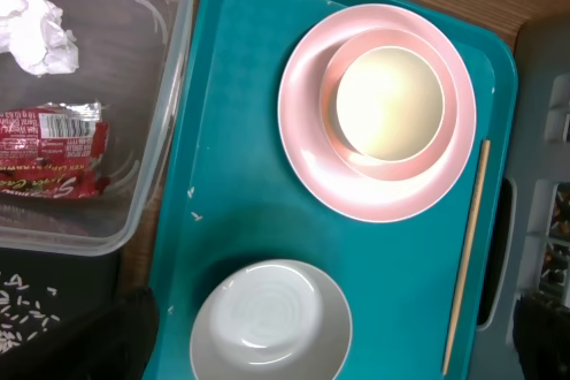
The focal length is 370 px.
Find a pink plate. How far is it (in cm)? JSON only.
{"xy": [368, 199], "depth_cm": 33.4}
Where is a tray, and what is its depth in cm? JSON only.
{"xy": [391, 263], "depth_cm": 35.7}
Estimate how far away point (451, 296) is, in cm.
38.0
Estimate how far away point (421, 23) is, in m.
0.33
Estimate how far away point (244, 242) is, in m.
0.31
